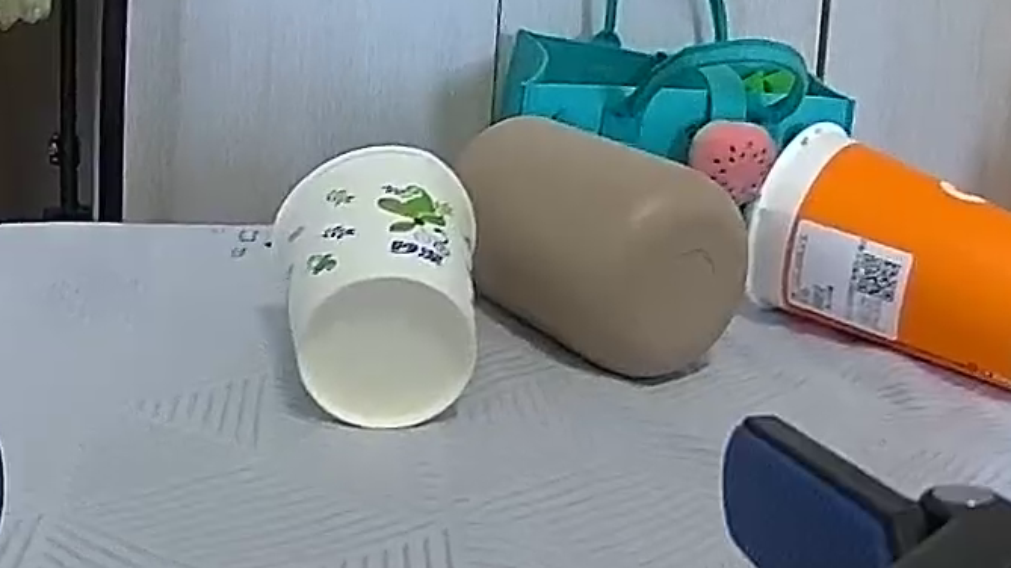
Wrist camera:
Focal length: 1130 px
How wide do my fingers need to spread to hold the cup near (375, 234)? Use centimetres. Tell me briefly.
=> Probably around 5.4 cm.
What's the depth of the teal bag in this frame? Use centimetres. Tell me briefly.
=> Looks like 86.1 cm.
